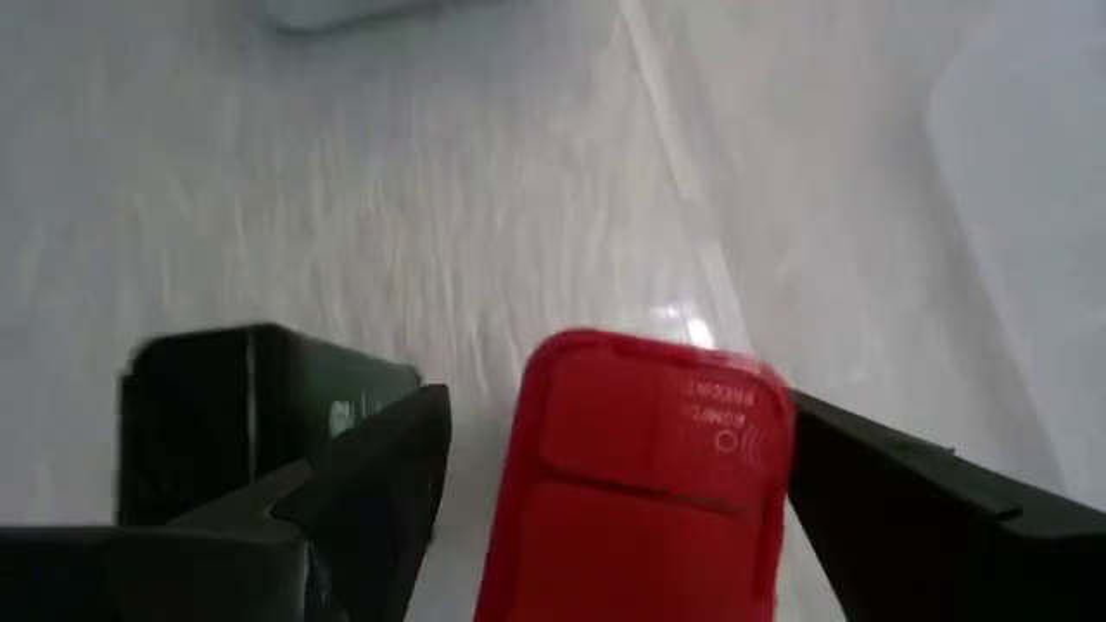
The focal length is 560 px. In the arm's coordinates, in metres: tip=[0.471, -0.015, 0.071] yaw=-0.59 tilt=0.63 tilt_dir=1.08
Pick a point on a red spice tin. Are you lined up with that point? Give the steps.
Red spice tin: pixel (640, 467)
Where the gripper would land if lowered straight down: (615, 409)
Offset right in the image ≈ 0.004 m
Offset up in the image ≈ -0.011 m
Image right, in the arm's axes = (cos(yaw), sin(yaw)) = (cos(-0.59), sin(-0.59)) = (0.831, -0.556)
Image up, in the arm's axes = (-sin(yaw), cos(yaw)) = (0.556, 0.831)
Move = offset right × image right + offset up × image up = 0.004 × (0.831, -0.556) + (-0.011) × (0.556, 0.831) = (-0.003, -0.011) m
Goal = tip + move = (0.471, -0.015) + (-0.003, -0.011) = (0.468, -0.026) m
Length of the move = √((-0.003)² + (-0.011)²) = 0.011 m
Lined up (within 0.02 m)? 0.011 < 0.02, so yes
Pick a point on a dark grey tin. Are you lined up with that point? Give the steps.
Dark grey tin: pixel (242, 415)
Where the gripper would land if lowered straight down: (615, 409)
Offset right in the image ≈ -0.065 m
Offset up in the image ≈ -0.002 m
Image right, in the arm's axes = (cos(yaw), sin(yaw)) = (cos(-0.59), sin(-0.59)) = (0.831, -0.556)
Image up, in the arm's axes = (-sin(yaw), cos(yaw)) = (0.556, 0.831)
Move = offset right × image right + offset up × image up = -0.065 × (0.831, -0.556) + (-0.002) × (0.556, 0.831) = (-0.055, 0.034) m
Goal = tip + move = (0.471, -0.015) + (-0.055, 0.034) = (0.416, 0.019) m
Length of the move = √((-0.055)² + 0.034²) = 0.065 m
Lined up (within 0.02 m)? 0.065 ≥ 0.02, so no
